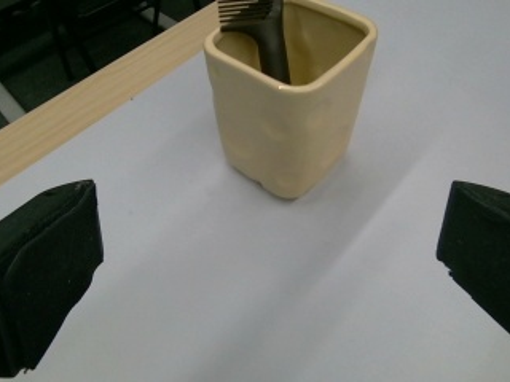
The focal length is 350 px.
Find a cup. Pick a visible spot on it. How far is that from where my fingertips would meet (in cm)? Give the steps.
Where the fingertips would meet: at (276, 210), depth ≈ 11.2 cm
Cup: at (286, 123), depth ≈ 19.1 cm
Ahead = object depth - fingertip depth = 19.1 - 11.2 = 7.9 cm
Right of the fingertips ≈ 1.3 cm
Down from the fingertips ≈ -4.4 cm
Distance = sqrt(ahead^2 + right^2 + down^2) = sqrt(7.9^2 + 1.3^2 + (-4.4)^2) = 9.1 cm
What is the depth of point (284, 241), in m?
0.24
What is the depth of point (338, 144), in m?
0.24
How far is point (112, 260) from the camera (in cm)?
24.2
